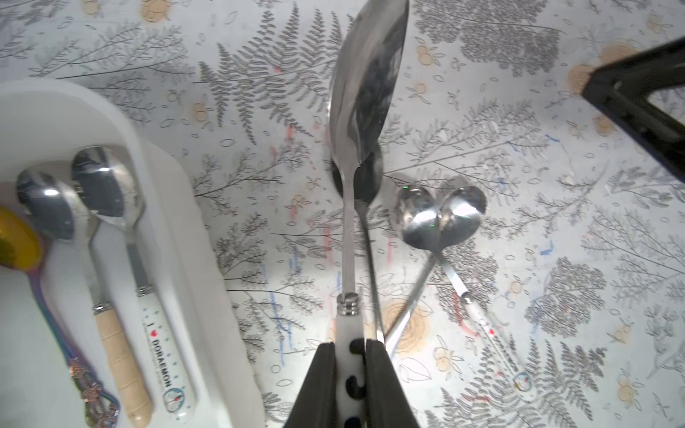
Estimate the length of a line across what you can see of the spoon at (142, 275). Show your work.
Physical span ≈ 16.8 cm
Opposite edges: (90, 147), (195, 403)
Apparent span = √((195 − 90)² + (403 − 147)²) = 277 px
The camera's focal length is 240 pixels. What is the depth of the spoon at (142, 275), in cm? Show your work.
Depth = focal length × physical span ÷ apparent span = 240 × 16.8 ÷ 277 = 14.6 cm
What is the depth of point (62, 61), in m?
0.173
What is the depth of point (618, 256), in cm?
20.2
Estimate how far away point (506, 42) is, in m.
0.204
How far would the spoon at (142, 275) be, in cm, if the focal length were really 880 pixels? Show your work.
Depth = focal length × physical span ÷ apparent span = 880 × 16.8 ÷ 277 = 53.4 cm
